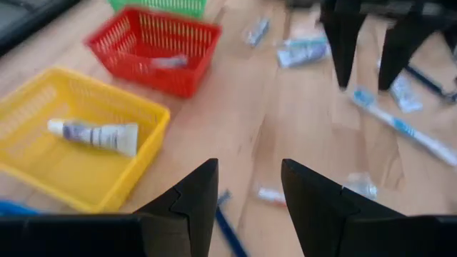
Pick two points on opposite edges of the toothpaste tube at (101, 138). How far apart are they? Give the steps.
Physical size ≈ 8.6 cm
Edges: (58, 136), (136, 140)
Size in the image = sqrt((136 - 58)^2 + (140 - 136)^2) = 78 px
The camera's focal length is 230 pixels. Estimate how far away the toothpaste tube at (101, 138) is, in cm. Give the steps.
Distance from the camera = focal length * physical size / size in the image = 230 * 8.6 / 78 = 25.4 cm
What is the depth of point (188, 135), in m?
0.29
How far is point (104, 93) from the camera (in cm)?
24.9
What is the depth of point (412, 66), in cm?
42.0
